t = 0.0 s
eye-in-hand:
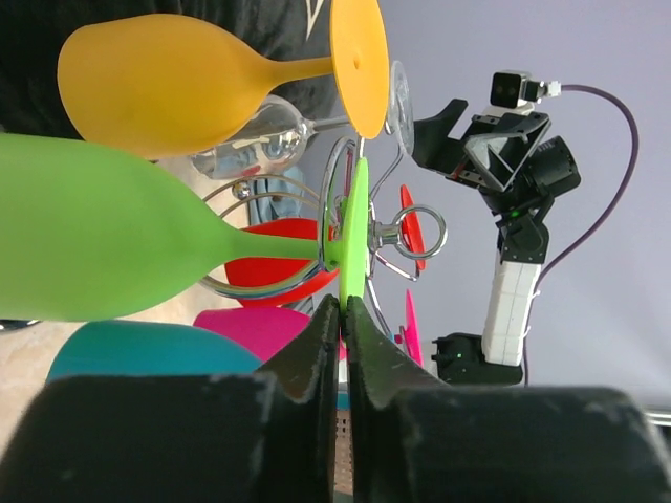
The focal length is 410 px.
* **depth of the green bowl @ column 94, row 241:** 5.3 inches.
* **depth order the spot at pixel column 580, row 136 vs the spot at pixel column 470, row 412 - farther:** The spot at pixel column 580, row 136.
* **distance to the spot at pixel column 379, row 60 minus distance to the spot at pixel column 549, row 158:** -11.7 inches.
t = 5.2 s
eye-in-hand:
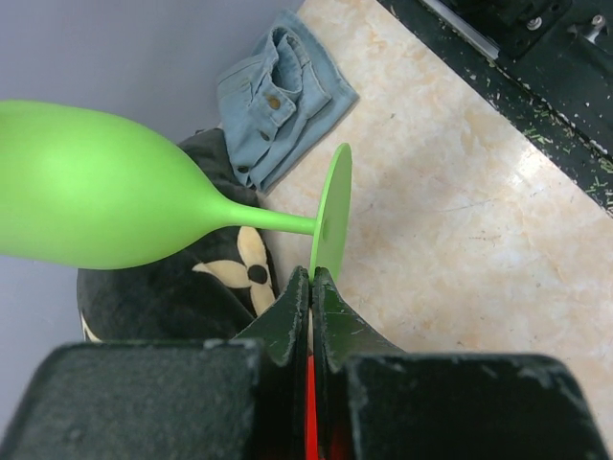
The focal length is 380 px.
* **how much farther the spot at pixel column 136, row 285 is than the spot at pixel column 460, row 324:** 2.7 inches.
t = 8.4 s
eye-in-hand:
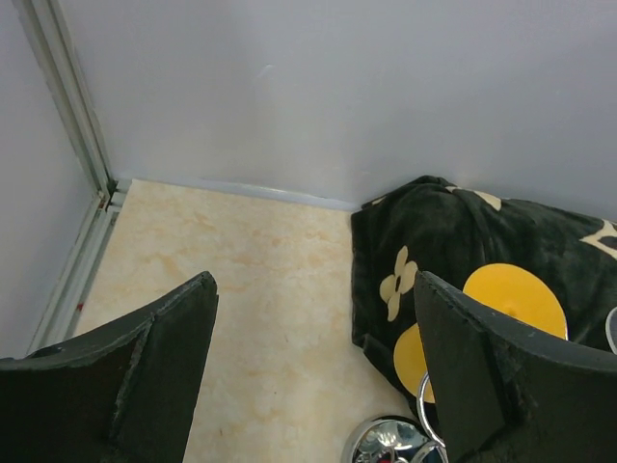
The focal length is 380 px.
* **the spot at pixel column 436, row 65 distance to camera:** 19.3 inches.
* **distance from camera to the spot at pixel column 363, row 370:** 22.0 inches.
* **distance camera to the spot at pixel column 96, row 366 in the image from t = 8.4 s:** 2.7 inches.
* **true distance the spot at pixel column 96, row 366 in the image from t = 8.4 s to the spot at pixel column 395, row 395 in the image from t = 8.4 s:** 21.7 inches.
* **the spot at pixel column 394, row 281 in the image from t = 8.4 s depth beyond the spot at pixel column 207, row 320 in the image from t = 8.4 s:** 17.7 inches.
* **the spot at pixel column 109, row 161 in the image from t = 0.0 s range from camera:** 5.6 inches.
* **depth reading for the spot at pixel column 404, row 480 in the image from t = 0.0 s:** 1.3 inches.
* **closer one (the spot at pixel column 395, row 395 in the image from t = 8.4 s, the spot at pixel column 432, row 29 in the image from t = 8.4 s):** The spot at pixel column 432, row 29 in the image from t = 8.4 s.
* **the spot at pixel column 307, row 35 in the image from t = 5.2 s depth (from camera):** 22.5 inches.
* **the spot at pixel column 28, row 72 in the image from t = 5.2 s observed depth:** 21.8 inches.
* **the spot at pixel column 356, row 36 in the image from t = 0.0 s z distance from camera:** 7.4 inches.
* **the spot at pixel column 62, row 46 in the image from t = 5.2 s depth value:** 21.5 inches.
